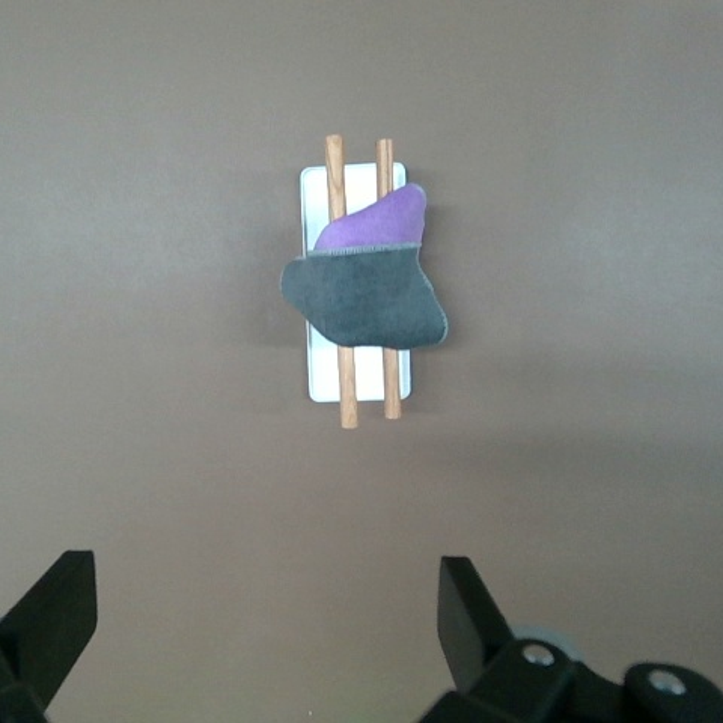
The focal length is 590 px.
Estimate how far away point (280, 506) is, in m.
0.643
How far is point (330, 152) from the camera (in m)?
0.470
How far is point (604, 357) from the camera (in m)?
0.603
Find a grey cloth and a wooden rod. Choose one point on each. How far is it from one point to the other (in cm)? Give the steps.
Grey cloth: at (366, 294), depth ≈ 47.7 cm
Wooden rod: at (333, 143), depth ≈ 46.8 cm
Difference in the image plane ≈ 12.3 cm
Depth difference = 47.7 - 46.8 = 0.9 cm
Distance = √(difference in the image plane² + depth difference²) = √(12.3² + 0.9²) = 12.3 cm
